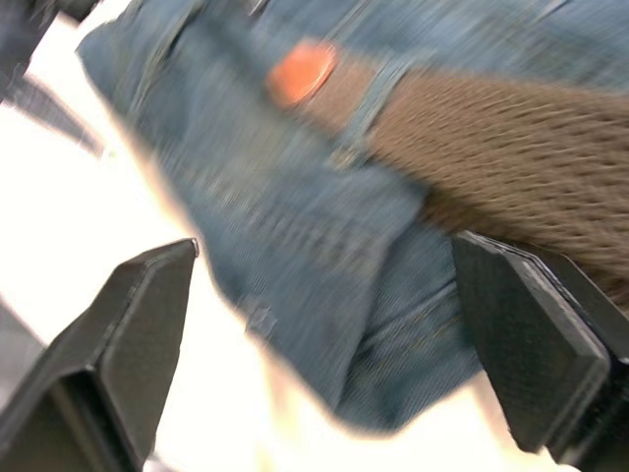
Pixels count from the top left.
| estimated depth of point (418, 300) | 11.1 cm |
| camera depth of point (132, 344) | 6.6 cm |
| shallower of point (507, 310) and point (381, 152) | Point (507, 310) |
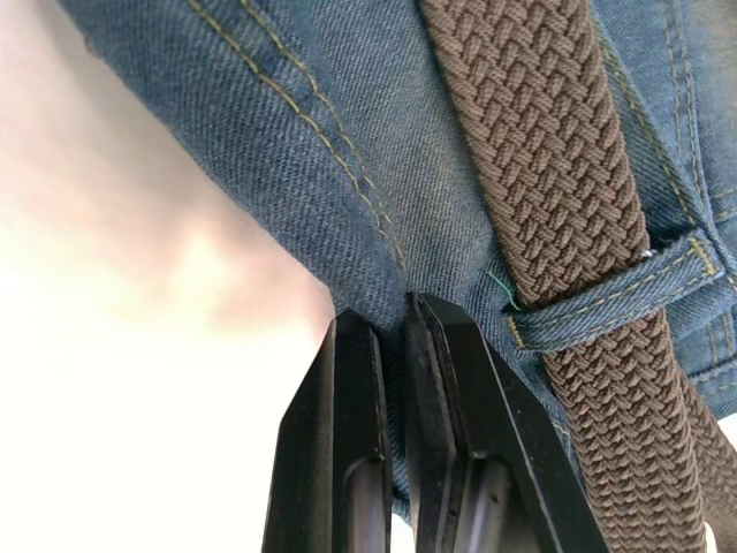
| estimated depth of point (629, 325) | 9.5 cm |
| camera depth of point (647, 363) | 9.6 cm |
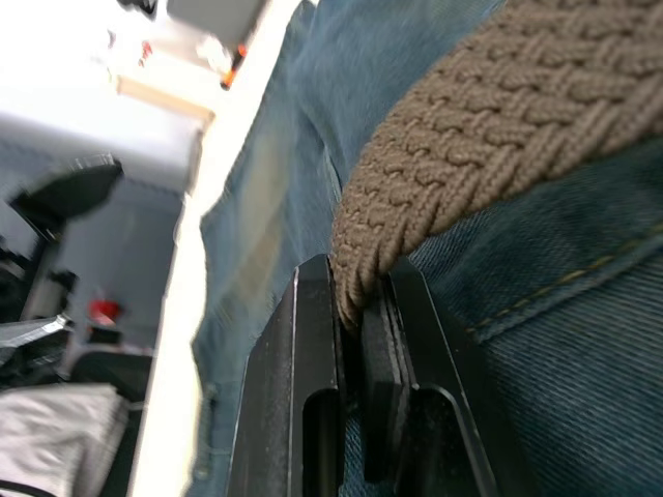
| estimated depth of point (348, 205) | 7.6 cm |
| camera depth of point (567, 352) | 7.3 cm |
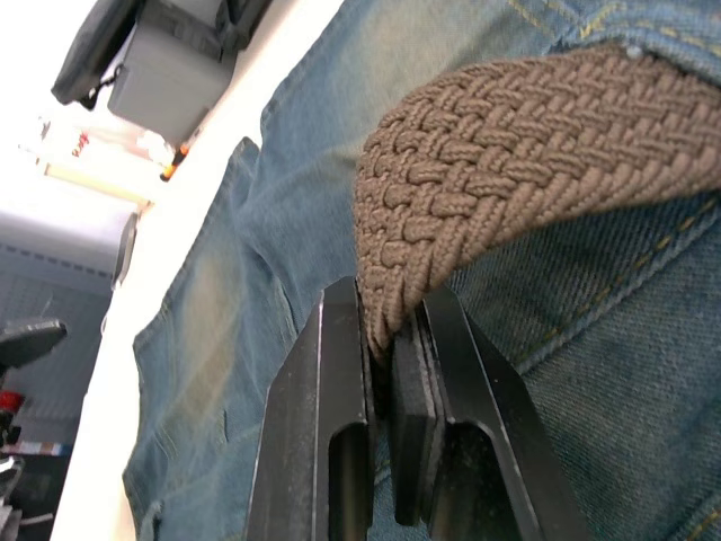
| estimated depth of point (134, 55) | 54.0 cm |
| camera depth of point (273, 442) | 5.9 cm |
